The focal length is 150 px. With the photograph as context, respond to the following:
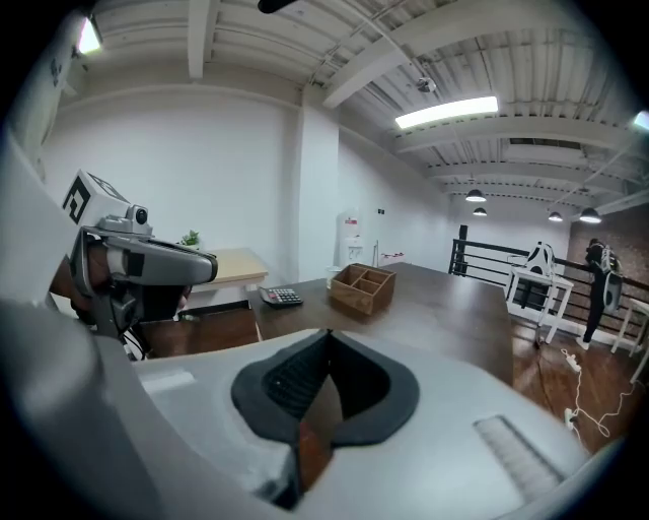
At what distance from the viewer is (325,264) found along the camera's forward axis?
5.165ft

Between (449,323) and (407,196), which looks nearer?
(449,323)

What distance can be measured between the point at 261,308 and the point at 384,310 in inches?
17.29

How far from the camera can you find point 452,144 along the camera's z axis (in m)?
1.57

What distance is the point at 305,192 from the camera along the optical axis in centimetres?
128.9

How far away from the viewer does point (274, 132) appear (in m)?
1.15

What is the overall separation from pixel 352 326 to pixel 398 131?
8.266ft

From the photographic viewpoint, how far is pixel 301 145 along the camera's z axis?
118.1 centimetres

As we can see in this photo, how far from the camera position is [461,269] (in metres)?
2.04

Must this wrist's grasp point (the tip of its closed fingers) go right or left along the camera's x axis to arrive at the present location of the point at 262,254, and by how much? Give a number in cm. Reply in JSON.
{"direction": "left", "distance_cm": 60.0}

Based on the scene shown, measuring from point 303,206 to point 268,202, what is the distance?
0.33 m

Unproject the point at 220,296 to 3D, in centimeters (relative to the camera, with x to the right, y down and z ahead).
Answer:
(-103.3, 39.6, 128.3)

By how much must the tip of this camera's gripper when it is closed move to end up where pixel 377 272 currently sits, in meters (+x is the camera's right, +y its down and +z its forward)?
(0.202, 0.014, 0.459)

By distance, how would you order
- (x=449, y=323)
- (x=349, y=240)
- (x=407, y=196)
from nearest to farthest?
(x=449, y=323) < (x=349, y=240) < (x=407, y=196)

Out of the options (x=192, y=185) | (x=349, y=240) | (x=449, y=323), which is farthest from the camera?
(x=349, y=240)

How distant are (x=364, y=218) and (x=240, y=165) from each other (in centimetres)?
154.6

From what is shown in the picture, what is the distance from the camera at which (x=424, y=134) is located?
1524mm

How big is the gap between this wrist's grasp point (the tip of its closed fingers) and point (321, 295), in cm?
51.4

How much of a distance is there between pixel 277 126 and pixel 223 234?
3.637 ft

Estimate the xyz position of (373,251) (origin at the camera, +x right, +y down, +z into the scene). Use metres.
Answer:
(0.687, -0.058, 2.178)

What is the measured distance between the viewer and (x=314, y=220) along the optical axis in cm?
140.3

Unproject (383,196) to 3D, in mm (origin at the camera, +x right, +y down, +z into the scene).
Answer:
(827, -853, 2059)

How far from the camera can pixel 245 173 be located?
113.3 centimetres

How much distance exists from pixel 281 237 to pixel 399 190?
1966 mm

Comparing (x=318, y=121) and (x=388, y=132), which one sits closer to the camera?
(x=318, y=121)

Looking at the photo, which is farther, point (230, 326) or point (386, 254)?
point (386, 254)

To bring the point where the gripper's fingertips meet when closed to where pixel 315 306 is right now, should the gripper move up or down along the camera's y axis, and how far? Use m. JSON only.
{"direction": "down", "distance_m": 0.129}
